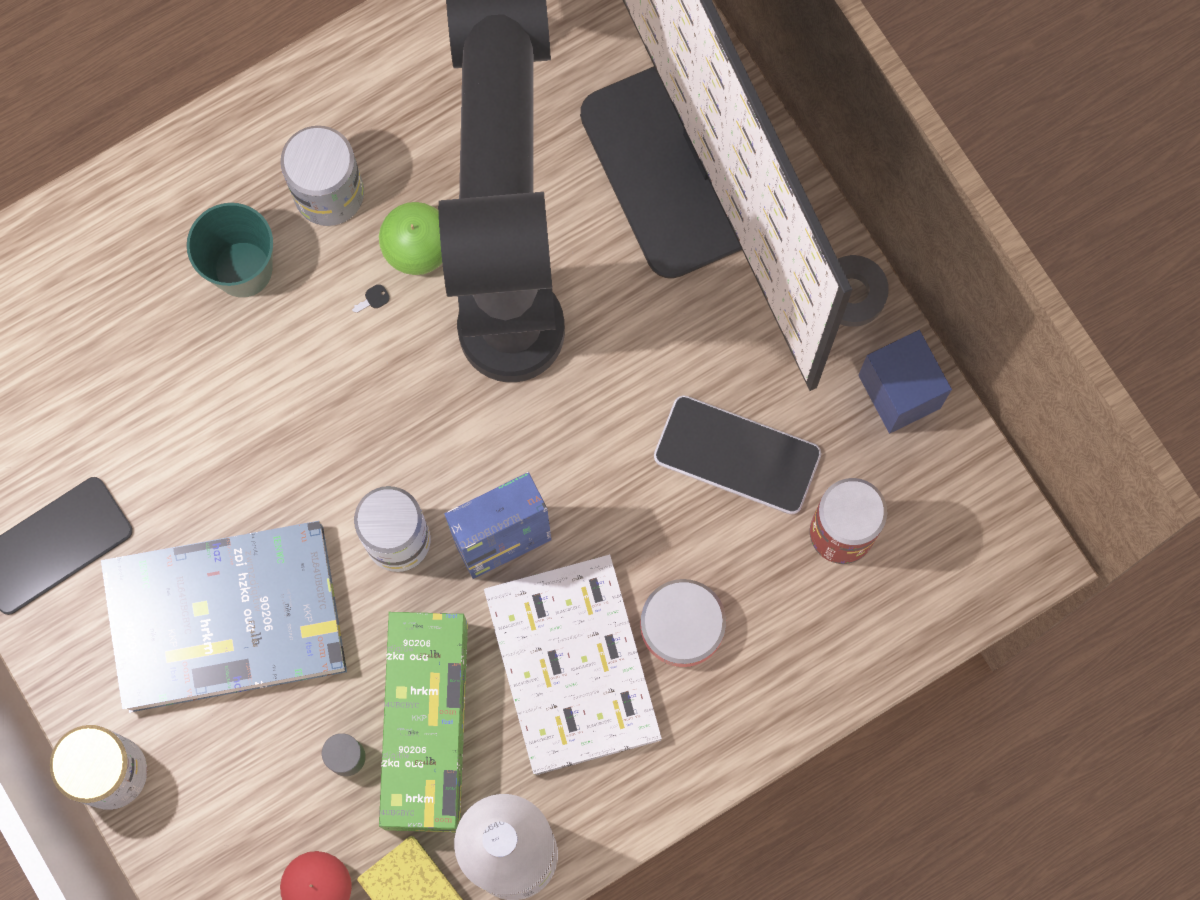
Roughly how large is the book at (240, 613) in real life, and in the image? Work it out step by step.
Actual size ≈ 22.4 cm
Endpoints: (112, 637), (334, 596)
Size in the image = sqrt((334 - 112)^2 + (637 - 596)^2) = 226 px
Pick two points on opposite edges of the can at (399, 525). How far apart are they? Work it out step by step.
Actual size ≈ 6.3 cm
Endpoints: (363, 543), (422, 514)
Size in the image = sqrt((422 - 363)^2 + (543 - 514)^2) = 66 px
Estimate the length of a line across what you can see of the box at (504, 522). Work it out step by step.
Actual size ≈ 9.1 cm
Endpoints: (457, 546), (544, 503)
Size in the image = sqrt((544 - 457)^2 + (546 - 503)^2) = 97 px
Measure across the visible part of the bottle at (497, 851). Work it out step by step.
Actual size ≈ 8.6 cm
Endpoints: (462, 869), (549, 826)
Size in the image = sqrt((549 - 462)^2 + (869 - 826)^2) = 97 px
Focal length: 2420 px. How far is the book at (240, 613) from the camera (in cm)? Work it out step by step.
Distance = focal length * actual size / size in the image = 2420 * 22.4 / 226 = 239.9 cm
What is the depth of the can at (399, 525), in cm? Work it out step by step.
Distance = focal length * actual size / size in the image = 2420 * 6.3 / 66 = 231.0 cm
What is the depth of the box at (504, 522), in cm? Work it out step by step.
Distance = focal length * actual size / size in the image = 2420 * 9.1 / 97 = 227.0 cm
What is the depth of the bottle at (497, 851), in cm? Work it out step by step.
Distance = focal length * actual size / size in the image = 2420 * 8.6 / 97 = 214.6 cm
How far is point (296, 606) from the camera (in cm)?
240.4
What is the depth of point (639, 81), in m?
2.54
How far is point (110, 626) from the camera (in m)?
2.44
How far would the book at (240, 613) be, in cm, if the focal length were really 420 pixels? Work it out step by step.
Distance = focal length * actual size / size in the image = 420 * 22.4 / 226 = 41.6 cm
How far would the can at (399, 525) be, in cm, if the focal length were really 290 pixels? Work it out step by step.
Distance = focal length * actual size / size in the image = 290 * 6.3 / 66 = 27.7 cm
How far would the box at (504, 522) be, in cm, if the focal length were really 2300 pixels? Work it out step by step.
Distance = focal length * actual size / size in the image = 2300 * 9.1 / 97 = 215.8 cm
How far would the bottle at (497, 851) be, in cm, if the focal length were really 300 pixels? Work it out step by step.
Distance = focal length * actual size / size in the image = 300 * 8.6 / 97 = 26.6 cm
